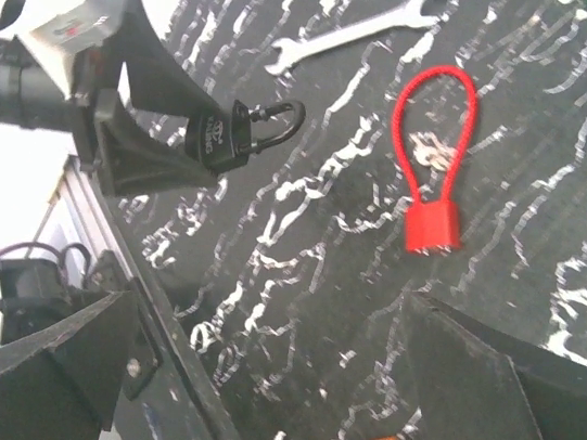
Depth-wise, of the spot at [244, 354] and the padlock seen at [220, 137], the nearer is the padlock seen at [220, 137].
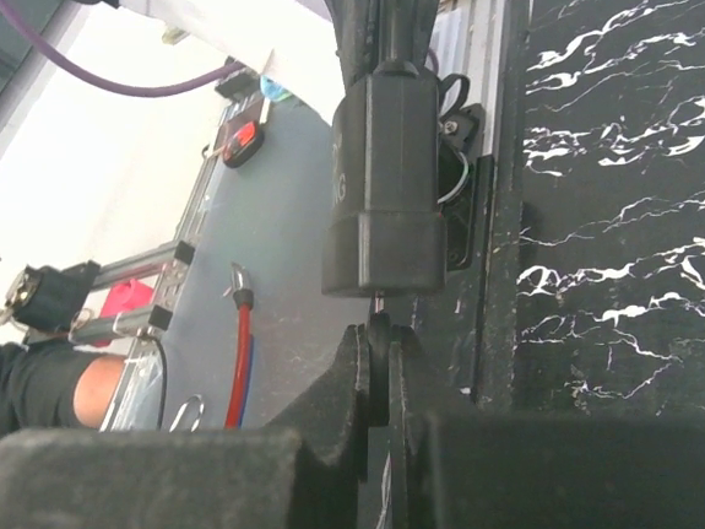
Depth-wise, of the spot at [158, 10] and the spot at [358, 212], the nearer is the spot at [358, 212].
